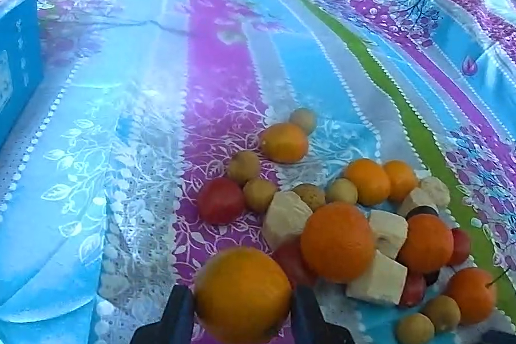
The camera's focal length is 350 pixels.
Carrying the red tomato at pixel column 221, row 202 to the pale cut block at pixel column 380, row 285 means a horizontal move to the right in the frame.
The answer for where the pale cut block at pixel column 380, row 285 is vertically in the image relative to the red tomato at pixel column 221, row 202 is down.
